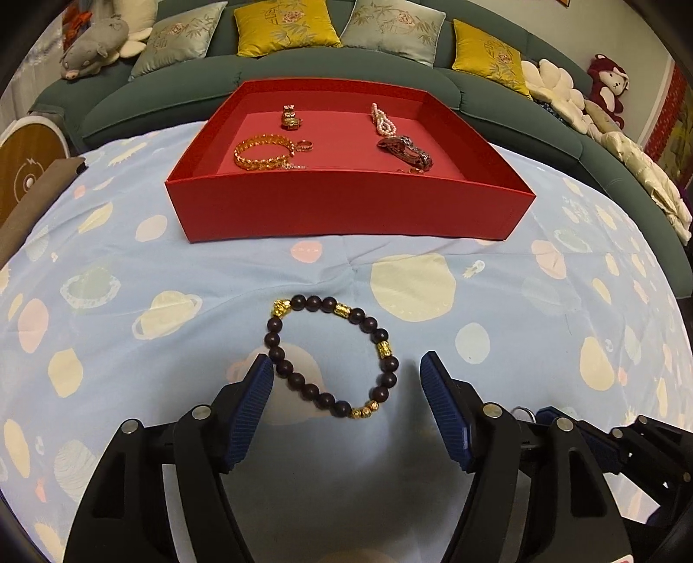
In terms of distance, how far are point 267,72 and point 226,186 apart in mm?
761

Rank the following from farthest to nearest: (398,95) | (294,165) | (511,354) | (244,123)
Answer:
(398,95) > (244,123) > (294,165) > (511,354)

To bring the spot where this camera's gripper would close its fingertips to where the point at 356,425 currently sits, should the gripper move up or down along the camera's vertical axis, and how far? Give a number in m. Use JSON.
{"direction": "down", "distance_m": 0.025}

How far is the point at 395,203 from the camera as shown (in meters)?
0.150

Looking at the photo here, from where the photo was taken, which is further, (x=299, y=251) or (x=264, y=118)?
(x=264, y=118)

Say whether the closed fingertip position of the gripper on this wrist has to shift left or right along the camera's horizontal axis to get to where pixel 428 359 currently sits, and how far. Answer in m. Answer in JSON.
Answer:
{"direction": "right", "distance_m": 0.034}

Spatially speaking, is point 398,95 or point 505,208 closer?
point 505,208

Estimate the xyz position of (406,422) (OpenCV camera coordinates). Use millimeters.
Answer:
(27, 61, 113)

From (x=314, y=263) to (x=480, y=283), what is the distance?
0.351 ft

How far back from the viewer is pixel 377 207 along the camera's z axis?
0.152m

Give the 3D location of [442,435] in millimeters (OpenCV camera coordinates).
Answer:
(34, 52, 83)

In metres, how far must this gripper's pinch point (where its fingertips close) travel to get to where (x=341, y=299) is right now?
0.034

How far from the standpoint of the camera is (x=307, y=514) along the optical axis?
0.277 ft

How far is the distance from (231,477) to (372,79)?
2.919 ft

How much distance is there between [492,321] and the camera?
5.78 inches

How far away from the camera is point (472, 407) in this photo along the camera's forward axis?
7.8 cm

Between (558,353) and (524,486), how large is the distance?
3.64 inches

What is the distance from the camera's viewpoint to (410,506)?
9.0 cm

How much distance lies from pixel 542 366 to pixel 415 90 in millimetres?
343

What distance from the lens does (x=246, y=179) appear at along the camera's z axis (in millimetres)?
121

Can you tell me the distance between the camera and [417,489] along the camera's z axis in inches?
3.72

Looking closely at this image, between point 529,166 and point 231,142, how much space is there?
1.304ft

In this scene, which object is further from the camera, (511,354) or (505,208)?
(505,208)

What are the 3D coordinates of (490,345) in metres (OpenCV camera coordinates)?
(0.082, 0.032, 0.138)

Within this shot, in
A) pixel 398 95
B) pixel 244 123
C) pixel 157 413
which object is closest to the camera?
pixel 157 413

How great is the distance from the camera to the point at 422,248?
0.171 metres

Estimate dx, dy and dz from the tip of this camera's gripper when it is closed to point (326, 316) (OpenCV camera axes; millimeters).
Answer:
(-11, -22, 7)
